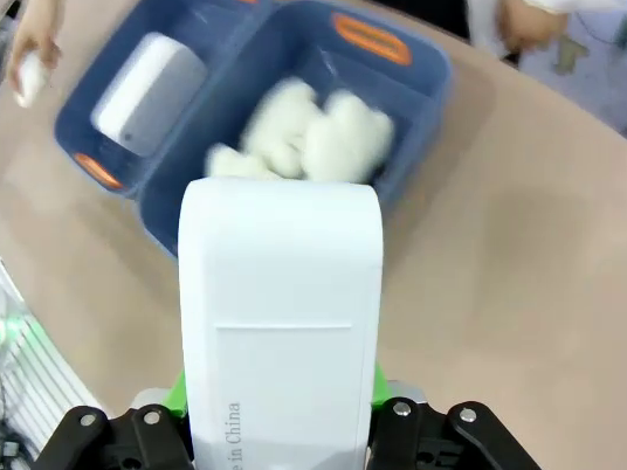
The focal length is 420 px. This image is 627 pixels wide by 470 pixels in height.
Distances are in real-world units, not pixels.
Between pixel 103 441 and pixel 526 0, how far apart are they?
518 millimetres

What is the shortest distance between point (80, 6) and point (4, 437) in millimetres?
878

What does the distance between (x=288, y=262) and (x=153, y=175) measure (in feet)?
1.07

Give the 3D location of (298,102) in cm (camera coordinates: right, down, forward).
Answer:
(-1.4, -12.8, 39.6)

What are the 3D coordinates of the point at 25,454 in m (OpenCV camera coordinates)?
(-0.599, 0.450, 0.648)

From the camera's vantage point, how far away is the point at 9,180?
0.61 meters

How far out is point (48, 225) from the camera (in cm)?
55.5

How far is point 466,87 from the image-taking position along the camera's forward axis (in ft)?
1.35

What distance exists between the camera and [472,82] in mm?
412

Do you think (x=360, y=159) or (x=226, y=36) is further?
(x=226, y=36)

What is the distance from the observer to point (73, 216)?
542mm

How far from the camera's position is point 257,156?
40.2 centimetres

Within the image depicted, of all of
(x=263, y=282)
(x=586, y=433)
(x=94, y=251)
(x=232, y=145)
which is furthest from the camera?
(x=94, y=251)

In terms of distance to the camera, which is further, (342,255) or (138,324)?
(138,324)

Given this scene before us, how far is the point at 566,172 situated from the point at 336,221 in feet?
1.21

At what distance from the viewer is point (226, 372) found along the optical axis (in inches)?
3.70

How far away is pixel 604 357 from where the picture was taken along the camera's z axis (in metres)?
0.32

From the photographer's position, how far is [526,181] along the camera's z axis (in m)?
0.38

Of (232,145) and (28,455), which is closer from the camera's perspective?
(232,145)

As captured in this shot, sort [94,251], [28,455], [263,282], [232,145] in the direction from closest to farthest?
[263,282], [232,145], [94,251], [28,455]

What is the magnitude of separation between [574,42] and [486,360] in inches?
55.12

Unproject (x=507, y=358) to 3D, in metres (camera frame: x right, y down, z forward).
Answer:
(0.176, 0.111, 0.347)

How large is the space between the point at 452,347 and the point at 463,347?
0.43 inches
